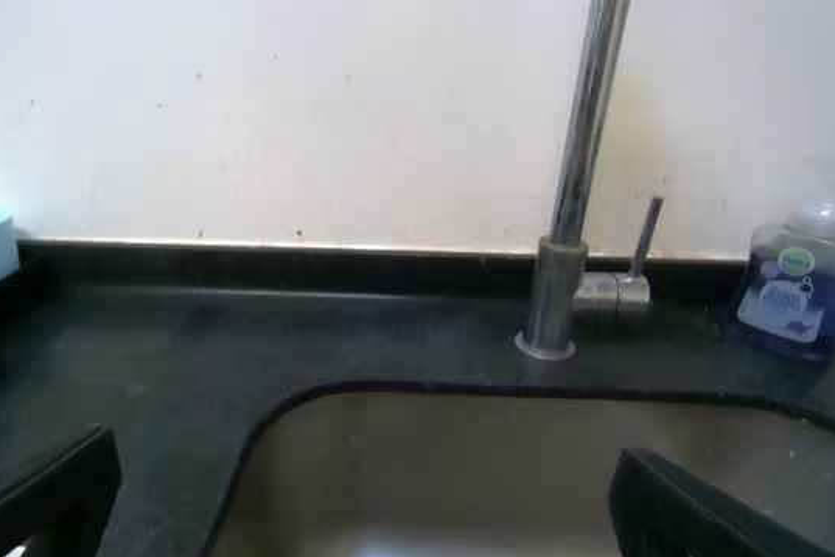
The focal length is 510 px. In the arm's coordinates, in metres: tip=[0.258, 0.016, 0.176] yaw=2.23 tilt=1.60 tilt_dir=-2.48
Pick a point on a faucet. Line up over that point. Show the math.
Faucet: pixel (569, 290)
Spot straight below the gripper: below the picture
Gap right in the picture ~ 0.146 m
Gap up in the picture ~ 0.275 m
Picture right, in the arm's axes = (cos(yaw), sin(yaw)) = (cos(2.23), sin(2.23)) = (-0.612, 0.790)
Picture up, in the arm's axes = (-sin(yaw), cos(yaw)) = (-0.790, -0.612)
Move = gap right * picture right + gap up * picture up = 0.146 * (-0.612, 0.790) + 0.275 * (-0.790, -0.612) = (-0.307, -0.053) m
Goal = tip + move = (0.258, 0.016) + (-0.307, -0.053) = (-0.049, -0.037) m
Distance to move = sqrt((-0.307)**2 + (-0.053)**2) = 0.312 m
Lined up before the move (within 0.02 m)? 0.312 >= 0.02, so no
